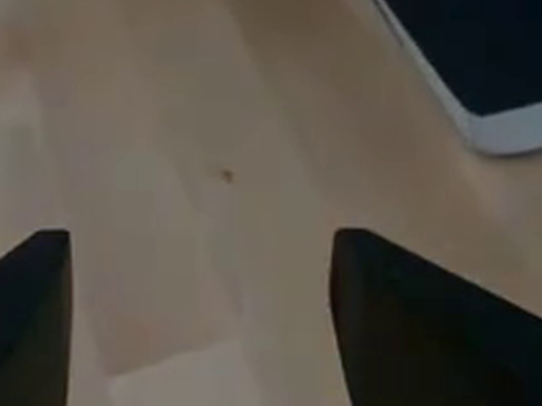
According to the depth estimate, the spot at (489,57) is 24.3 cm from the camera.
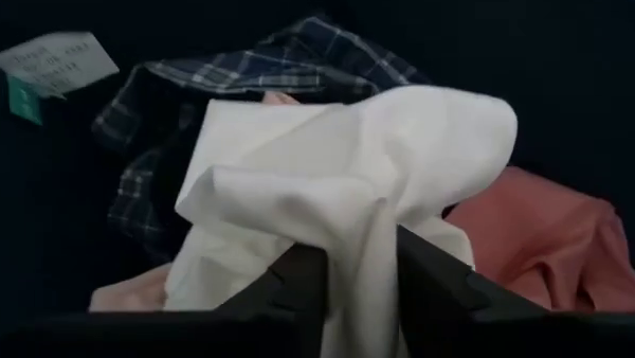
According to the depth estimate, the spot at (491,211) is 18.7 cm from the camera.
